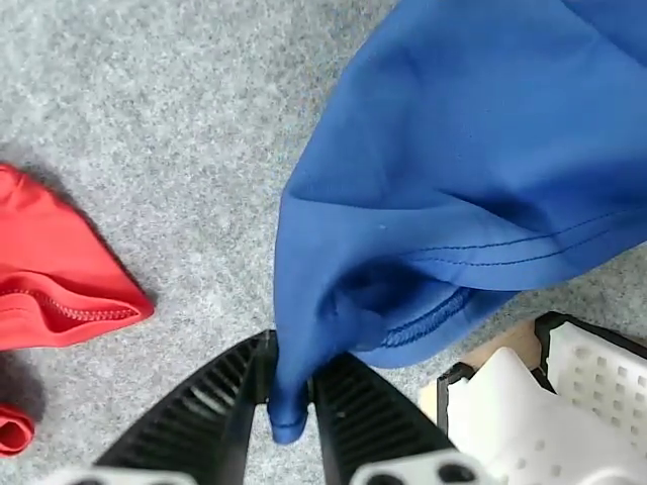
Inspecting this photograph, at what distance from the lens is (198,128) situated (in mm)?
200

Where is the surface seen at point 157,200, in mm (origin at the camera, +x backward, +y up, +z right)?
(-213, 18, -72)

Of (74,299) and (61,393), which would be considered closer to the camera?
(74,299)

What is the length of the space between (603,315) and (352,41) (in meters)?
0.17

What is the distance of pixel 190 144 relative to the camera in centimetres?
20.3

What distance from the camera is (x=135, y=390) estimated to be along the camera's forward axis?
0.803 feet

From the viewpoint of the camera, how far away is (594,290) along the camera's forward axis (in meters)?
0.21

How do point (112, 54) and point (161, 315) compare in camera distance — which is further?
point (161, 315)

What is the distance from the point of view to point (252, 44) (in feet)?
0.61

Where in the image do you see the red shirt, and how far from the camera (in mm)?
(52, 283), 201 mm

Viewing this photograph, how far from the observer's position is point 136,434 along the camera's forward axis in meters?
0.08

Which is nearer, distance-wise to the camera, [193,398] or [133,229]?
[193,398]

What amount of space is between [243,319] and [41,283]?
91 millimetres

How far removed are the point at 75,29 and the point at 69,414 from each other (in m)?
0.19

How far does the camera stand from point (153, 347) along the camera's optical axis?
23.8cm

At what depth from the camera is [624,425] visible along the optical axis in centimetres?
20.6

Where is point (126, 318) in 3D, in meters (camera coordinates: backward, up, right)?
(-0.203, -0.035, -0.081)

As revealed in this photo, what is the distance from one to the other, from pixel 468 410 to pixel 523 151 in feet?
0.37
